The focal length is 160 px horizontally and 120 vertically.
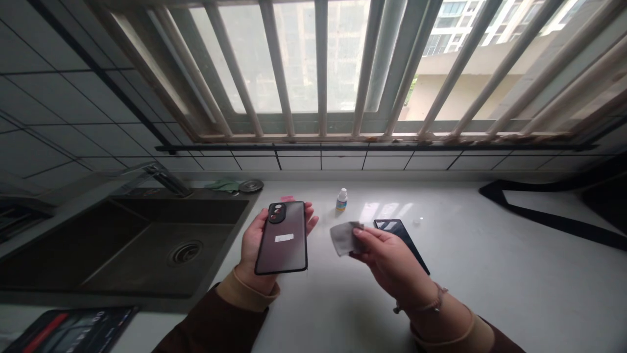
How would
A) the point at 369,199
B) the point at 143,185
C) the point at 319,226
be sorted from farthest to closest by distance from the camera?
the point at 143,185 → the point at 369,199 → the point at 319,226

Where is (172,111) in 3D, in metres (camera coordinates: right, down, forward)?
(-0.400, -0.239, 0.431)

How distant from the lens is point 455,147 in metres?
0.488

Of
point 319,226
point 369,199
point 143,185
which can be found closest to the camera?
point 319,226

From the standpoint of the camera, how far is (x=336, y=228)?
29.3 cm

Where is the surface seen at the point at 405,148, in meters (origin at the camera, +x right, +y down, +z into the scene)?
(0.279, -0.123, 0.501)

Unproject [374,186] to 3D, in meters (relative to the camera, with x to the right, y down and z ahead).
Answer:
(0.199, 0.042, 0.559)

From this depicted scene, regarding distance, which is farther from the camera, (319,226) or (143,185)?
(143,185)

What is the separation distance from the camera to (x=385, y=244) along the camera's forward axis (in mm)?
249

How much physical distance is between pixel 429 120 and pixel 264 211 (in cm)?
53.7

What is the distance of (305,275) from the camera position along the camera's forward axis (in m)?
0.331

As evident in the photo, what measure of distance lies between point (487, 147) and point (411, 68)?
15.72 inches

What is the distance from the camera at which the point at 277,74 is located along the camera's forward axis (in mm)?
372

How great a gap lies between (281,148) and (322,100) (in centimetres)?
21.5

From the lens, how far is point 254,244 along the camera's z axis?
0.258m

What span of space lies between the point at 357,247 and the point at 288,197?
0.309 metres

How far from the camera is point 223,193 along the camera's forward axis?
1.836 ft

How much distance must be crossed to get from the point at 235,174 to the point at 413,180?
671 mm

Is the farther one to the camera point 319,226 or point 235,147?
point 235,147

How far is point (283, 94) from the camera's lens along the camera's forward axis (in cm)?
40.4

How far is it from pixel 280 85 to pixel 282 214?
0.411 metres

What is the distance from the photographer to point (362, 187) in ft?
1.829
